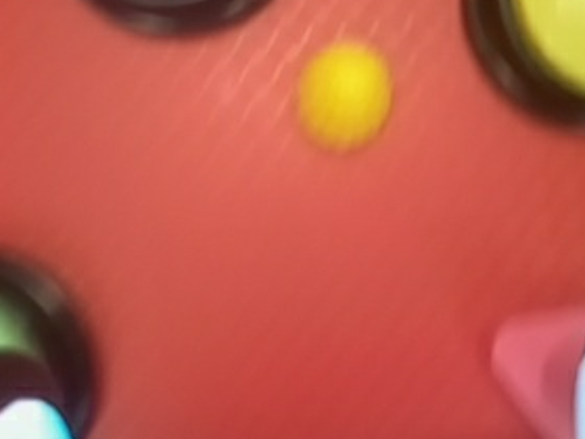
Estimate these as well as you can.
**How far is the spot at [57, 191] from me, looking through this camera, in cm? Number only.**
23.3

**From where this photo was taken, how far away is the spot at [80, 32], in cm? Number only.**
23.0

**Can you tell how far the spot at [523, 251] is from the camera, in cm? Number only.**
23.3

